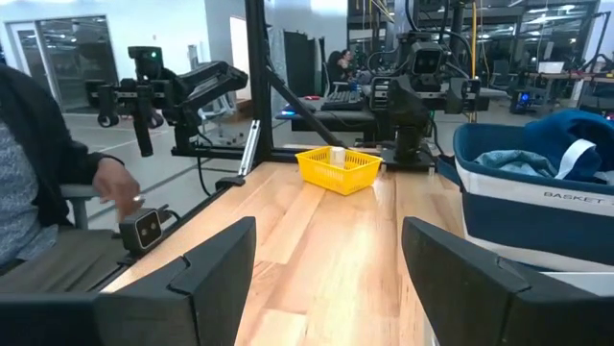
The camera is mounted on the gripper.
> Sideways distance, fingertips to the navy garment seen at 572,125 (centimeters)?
Right by 27.6cm.
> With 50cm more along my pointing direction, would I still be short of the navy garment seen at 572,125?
No.
